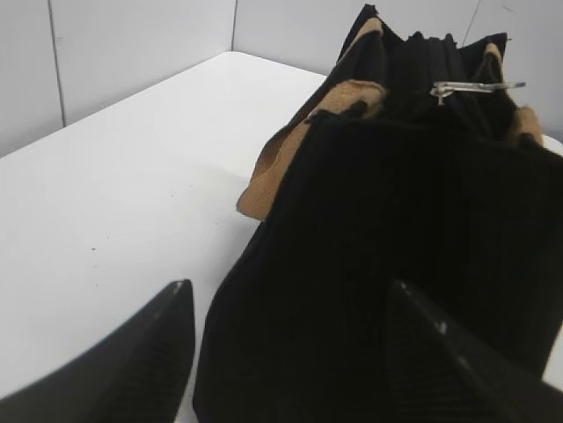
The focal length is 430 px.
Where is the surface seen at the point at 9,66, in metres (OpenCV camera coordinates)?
(-0.246, -0.119, 0.389)

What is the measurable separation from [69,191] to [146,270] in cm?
10.3

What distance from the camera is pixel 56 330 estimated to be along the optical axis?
0.747 ft

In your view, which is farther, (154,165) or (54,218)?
(154,165)

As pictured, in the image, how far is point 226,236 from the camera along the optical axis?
0.317 metres

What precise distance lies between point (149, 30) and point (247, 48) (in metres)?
0.273

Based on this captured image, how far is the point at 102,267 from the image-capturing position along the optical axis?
26.8cm

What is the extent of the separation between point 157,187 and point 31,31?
20.1cm

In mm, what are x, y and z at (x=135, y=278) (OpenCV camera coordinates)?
(-91, 49, 266)

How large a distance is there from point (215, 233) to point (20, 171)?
0.160 metres

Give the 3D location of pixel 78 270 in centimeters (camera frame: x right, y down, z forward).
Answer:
(-12.4, 4.3, 26.3)

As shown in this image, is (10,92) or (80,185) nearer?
(80,185)

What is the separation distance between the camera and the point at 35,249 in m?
0.270

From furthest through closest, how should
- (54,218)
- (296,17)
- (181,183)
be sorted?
(296,17), (181,183), (54,218)

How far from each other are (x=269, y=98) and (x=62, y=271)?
1.217 feet

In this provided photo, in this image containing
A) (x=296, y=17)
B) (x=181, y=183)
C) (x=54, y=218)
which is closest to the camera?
(x=54, y=218)

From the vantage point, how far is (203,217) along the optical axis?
1.085 feet

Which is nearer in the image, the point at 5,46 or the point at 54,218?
the point at 54,218

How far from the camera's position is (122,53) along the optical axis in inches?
20.22

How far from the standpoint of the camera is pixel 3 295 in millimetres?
238

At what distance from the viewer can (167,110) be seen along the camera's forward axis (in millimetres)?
471

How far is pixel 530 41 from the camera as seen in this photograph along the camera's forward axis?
707mm

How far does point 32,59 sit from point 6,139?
0.079 metres
